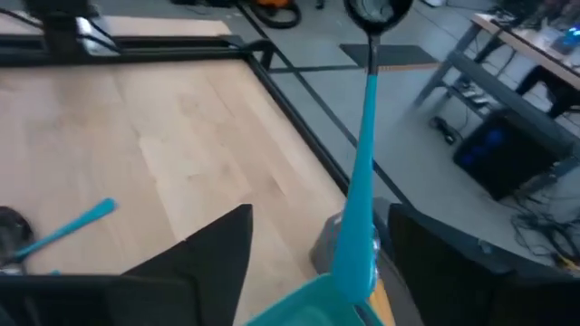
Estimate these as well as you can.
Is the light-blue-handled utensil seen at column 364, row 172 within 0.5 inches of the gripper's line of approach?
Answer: no
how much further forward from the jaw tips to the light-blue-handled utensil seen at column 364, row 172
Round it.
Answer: 4 centimeters
